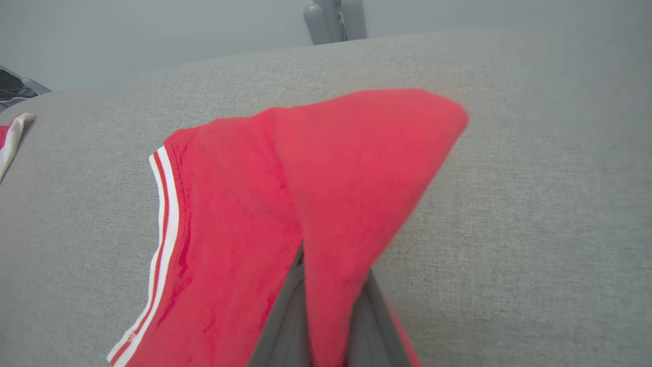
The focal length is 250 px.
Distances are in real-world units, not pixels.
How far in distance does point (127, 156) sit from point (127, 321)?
17.4 cm

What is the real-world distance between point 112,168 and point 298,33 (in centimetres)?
42.3

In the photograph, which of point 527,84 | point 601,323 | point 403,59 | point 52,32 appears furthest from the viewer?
point 52,32

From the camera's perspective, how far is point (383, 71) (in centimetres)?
22.8

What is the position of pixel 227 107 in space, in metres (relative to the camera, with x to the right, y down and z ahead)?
(-0.101, -0.100, 0.257)

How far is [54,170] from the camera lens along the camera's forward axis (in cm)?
30.2

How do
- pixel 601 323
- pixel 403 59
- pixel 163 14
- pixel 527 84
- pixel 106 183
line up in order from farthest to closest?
pixel 163 14 → pixel 106 183 → pixel 403 59 → pixel 527 84 → pixel 601 323

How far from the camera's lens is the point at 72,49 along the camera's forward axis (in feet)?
1.995

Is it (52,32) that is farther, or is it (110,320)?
(52,32)

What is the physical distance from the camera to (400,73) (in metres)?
0.222

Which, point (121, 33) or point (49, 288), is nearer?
point (49, 288)

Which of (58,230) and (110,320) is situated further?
(58,230)

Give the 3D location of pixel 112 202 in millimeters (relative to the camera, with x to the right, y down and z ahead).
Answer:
(-214, -2, 246)

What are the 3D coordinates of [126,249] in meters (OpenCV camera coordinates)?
(-0.177, 0.040, 0.219)

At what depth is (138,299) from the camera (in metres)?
0.197

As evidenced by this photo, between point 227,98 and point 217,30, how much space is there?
0.377 m

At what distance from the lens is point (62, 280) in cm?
22.9

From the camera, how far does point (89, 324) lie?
0.204 meters

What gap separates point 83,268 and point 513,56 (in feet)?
1.378

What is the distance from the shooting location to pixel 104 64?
2.138 feet

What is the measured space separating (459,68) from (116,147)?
0.365m

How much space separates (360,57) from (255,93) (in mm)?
111

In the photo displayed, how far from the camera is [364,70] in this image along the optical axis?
23.6 centimetres
